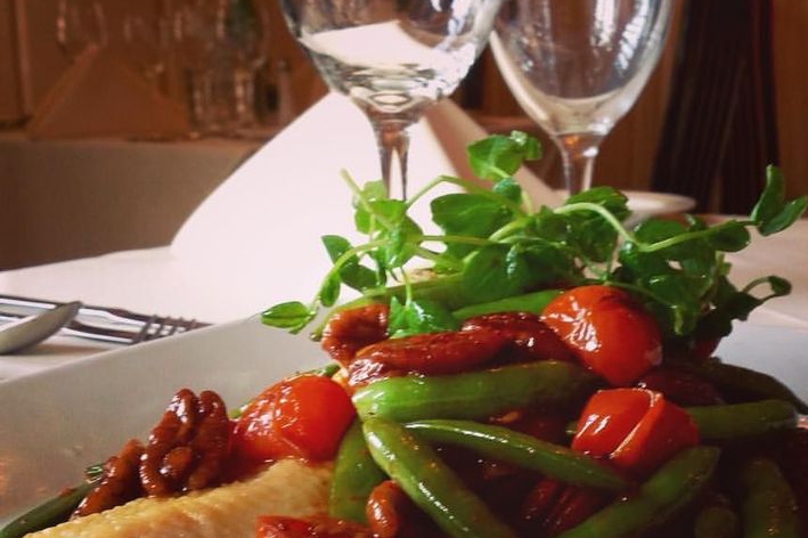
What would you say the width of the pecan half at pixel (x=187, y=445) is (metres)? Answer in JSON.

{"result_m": 0.015}

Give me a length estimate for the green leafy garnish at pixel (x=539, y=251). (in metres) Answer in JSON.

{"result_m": 0.094}

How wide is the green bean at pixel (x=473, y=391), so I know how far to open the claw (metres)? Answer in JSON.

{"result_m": 0.008}

